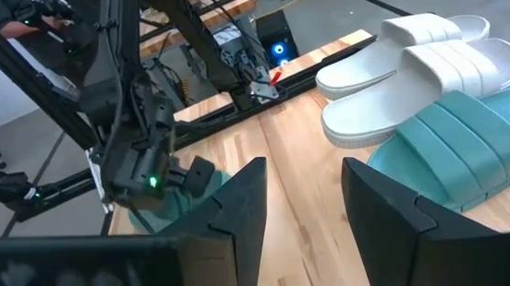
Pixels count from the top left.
How far is the white slide near (370, 65) beyond where the jaws currently end, along the gripper axis (m)? Reply in plain English.
The along-axis distance from the fingertips to the white slide near (370, 65) works out to 0.347 m.
Could you tell me how far to the left or right the teal slide near (474, 143) is from the fingers (m)? Reply in plain English.
The lateral shift required before the jaws line up with the teal slide near (474, 143) is 0.151 m to the right.
Please report the left/right offset of the white slide near (370, 65) from the gripper. [m] Reply in plain English.
The lateral offset of the white slide near (370, 65) from the gripper fingertips is 0.117 m to the right.
